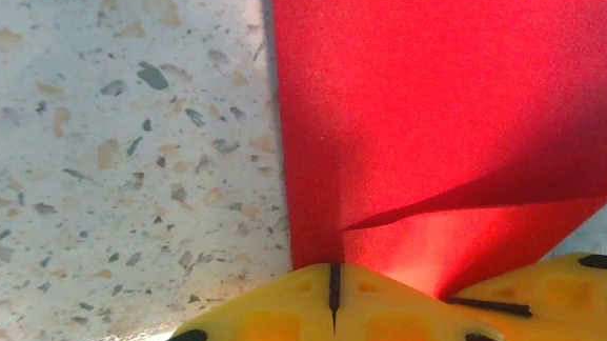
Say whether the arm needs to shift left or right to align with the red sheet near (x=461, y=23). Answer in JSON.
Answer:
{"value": "right"}
